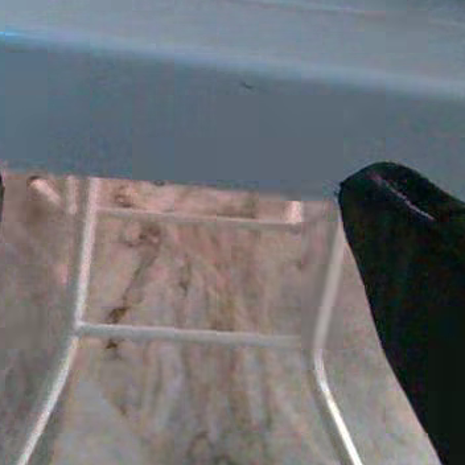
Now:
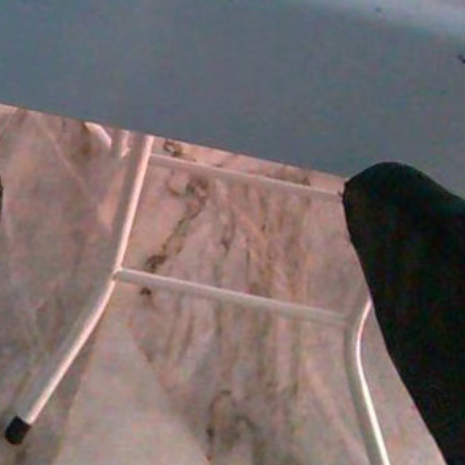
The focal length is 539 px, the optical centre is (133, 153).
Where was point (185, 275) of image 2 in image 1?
[148, 322]
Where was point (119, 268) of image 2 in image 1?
[81, 324]
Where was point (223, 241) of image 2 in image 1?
[181, 283]
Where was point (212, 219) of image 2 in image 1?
[167, 264]
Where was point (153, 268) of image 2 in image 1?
[116, 321]
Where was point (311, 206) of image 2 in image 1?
[260, 239]
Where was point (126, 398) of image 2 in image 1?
[103, 456]
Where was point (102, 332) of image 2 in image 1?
[72, 392]
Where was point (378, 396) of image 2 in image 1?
[349, 415]
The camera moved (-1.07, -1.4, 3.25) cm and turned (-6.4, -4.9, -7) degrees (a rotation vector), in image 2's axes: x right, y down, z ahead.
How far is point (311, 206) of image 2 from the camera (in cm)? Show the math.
Same point in image 1: (260, 239)
Lens distortion: small
Without the rotation = (260, 239) rotated by (6.4, 4.9, 7) degrees = (300, 197)
Disparity in x = 300 - 311 = -11 px
Pixels from centre = 300 - 133 = 167 px
Depth = (focal length * move right - pixels from centre * move ahead) / disparity = (539 * (-1.07) - 167 * 3.25) / (-11) = (-576.73 - 542.75) / (-11) = -1119.48 / (-11) = 101.8 cm
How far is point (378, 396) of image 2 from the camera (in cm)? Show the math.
Same point in image 1: (349, 415)
Lens distortion: small
Without the rotation = (349, 415) rotated by (6.4, 4.9, 7) degrees = (362, 378)
Disparity in y = 378 - 396 = -18 px
Pixels from centre = 378 - 153 = 225 px
Depth = (focal length * move down - pixels from centre * move ahead) / disparity = (539 * (-1.4) - 225 * 3.25) / (-18) = (-754.6 - 731.25) / (-18) = -1485.85 / (-18) = 82.5 cm
